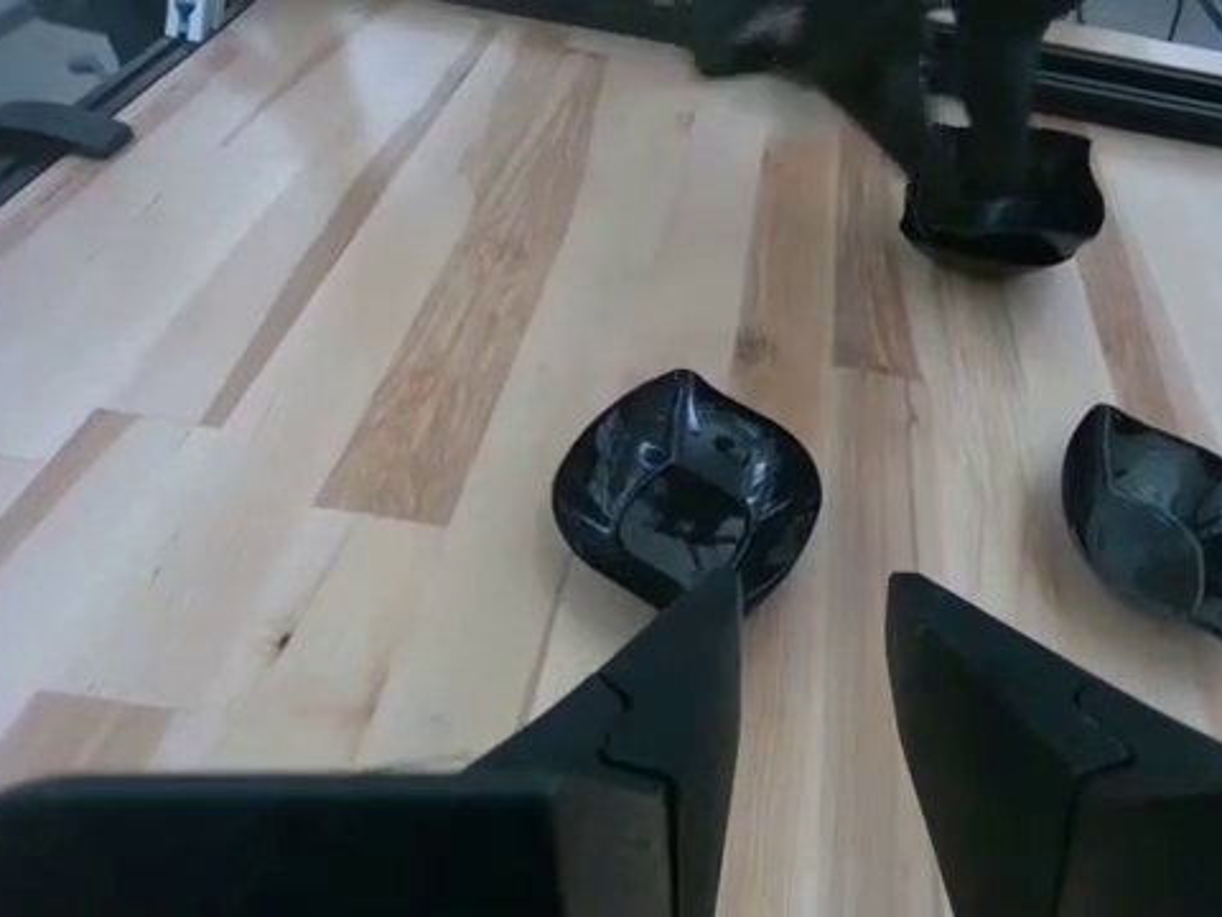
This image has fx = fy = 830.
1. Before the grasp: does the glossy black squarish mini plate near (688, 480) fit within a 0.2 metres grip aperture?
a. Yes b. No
a.
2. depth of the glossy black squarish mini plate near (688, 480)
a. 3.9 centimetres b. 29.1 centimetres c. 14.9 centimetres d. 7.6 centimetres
b.
